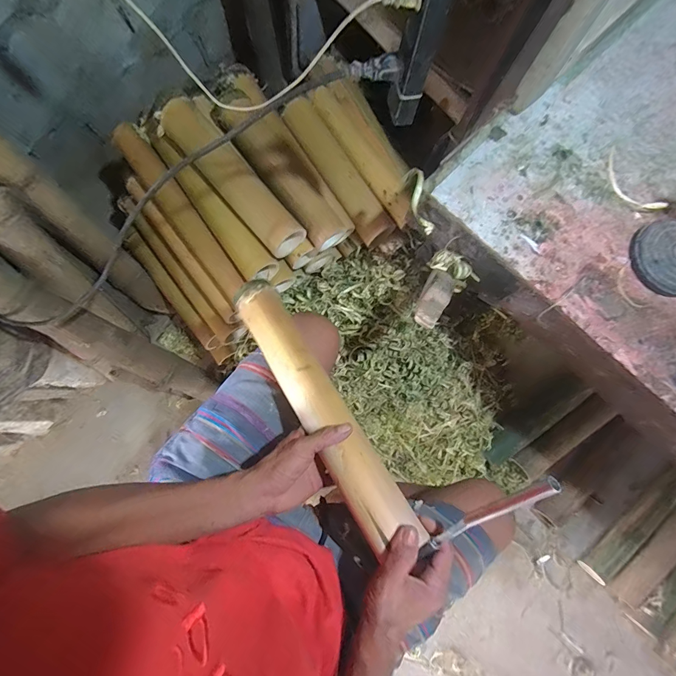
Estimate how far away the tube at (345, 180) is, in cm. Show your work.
Endpoints: (290, 102), (380, 237)
Real size ≈ 35.6 cm
Size in pixels = √((380 - 290)² + (237 - 102)²) = 162 px
Focal length ≈ 350 px
Distance = focal length × real size / size in pixels = 350 × 35.6 / 162 = 76.9 cm
